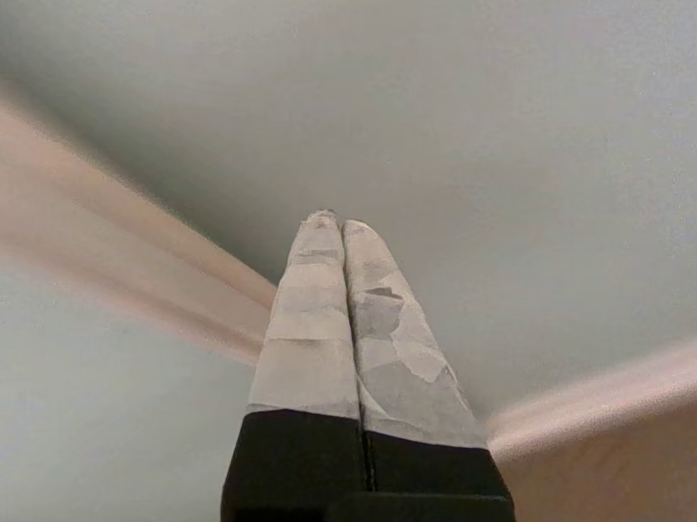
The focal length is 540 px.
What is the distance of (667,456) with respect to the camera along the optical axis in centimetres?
79.7

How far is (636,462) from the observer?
31.63 inches

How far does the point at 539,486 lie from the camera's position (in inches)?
32.41

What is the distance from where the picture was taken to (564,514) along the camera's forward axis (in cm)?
80.1

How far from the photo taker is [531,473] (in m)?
0.832

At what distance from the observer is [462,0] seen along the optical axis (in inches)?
10.11

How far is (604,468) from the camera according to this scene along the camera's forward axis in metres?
0.810

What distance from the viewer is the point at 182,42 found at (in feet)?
0.750
